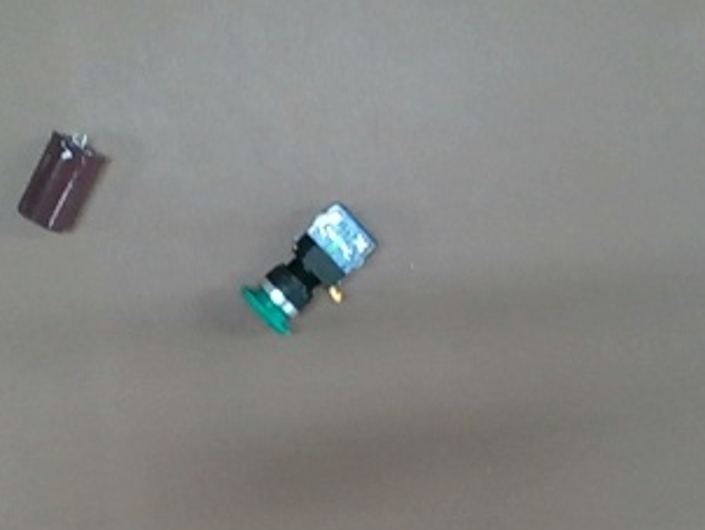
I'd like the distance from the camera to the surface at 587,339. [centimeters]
Approx. 55.1 centimeters
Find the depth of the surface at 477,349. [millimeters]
Approx. 550 millimeters
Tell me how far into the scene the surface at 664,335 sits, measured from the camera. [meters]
Approx. 0.553 meters
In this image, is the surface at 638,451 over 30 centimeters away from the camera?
Yes
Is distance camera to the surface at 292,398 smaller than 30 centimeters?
No
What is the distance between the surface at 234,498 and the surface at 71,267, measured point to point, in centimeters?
Approx. 17.5 centimeters
